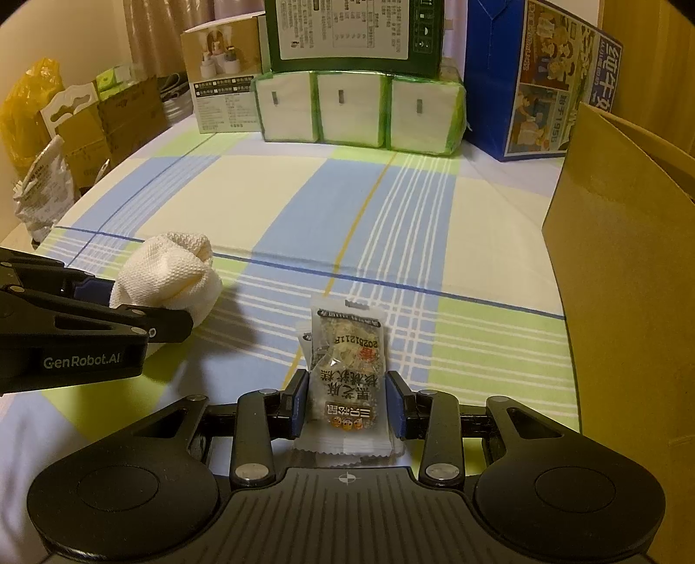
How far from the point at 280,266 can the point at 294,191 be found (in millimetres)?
106

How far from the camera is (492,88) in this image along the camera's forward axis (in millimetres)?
298

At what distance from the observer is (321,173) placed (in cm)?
32.2

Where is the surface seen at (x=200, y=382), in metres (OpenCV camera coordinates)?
(-0.086, 0.049, 0.174)

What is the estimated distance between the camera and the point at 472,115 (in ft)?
1.152

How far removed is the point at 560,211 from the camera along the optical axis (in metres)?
0.214

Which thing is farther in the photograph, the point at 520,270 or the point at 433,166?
the point at 433,166

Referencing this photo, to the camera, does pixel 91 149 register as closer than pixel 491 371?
No

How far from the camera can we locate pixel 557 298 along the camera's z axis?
206mm

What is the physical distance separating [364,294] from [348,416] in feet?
0.332

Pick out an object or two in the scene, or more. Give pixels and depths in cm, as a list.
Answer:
- open brown cardboard box (625, 269): 12.0 cm
- cloth (173, 273): 14.1 cm
- blue picture box (543, 86): 27.6 cm

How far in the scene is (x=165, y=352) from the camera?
0.612ft

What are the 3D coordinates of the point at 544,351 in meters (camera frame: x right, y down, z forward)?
(0.126, 0.033, 0.179)

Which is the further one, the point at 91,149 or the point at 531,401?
the point at 91,149

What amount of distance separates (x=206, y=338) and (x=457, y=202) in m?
0.242

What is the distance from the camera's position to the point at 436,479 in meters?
0.056

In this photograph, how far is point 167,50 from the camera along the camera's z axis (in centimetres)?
111.4

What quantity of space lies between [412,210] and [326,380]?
19.2cm
